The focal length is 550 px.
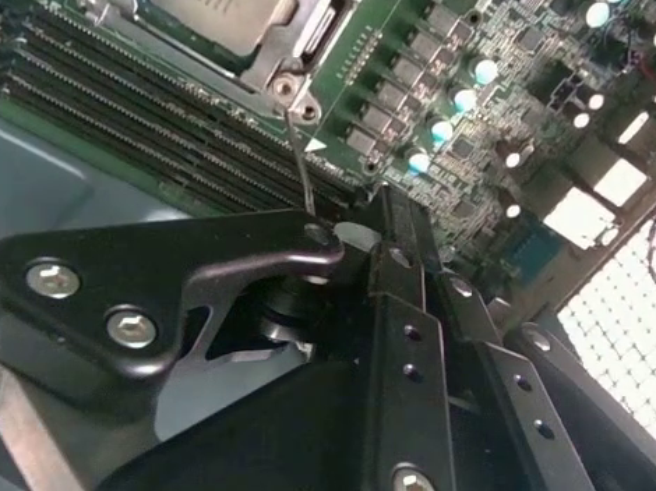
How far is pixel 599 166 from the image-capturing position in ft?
0.648

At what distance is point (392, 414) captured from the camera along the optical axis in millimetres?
71

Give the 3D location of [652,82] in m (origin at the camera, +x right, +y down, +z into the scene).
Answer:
(0.118, -0.059, 0.193)

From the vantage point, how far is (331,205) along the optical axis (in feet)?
0.755

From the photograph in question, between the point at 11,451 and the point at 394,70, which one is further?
the point at 394,70

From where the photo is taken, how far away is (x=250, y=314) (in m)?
0.109

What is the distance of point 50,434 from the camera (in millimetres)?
66

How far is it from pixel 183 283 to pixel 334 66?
0.143m

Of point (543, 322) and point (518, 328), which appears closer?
point (518, 328)

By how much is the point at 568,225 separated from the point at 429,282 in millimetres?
103

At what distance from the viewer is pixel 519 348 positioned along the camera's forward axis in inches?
4.38

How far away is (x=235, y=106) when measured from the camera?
212 millimetres

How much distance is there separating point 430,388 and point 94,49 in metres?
0.181

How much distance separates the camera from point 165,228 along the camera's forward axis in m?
0.092

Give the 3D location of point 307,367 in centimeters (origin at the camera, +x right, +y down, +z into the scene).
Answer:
(-0.3, 1.9, 8.5)

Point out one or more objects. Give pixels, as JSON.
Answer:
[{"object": "thin wire-like lever", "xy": [300, 161]}]

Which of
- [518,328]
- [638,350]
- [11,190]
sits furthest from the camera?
[11,190]

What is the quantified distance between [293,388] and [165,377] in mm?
18
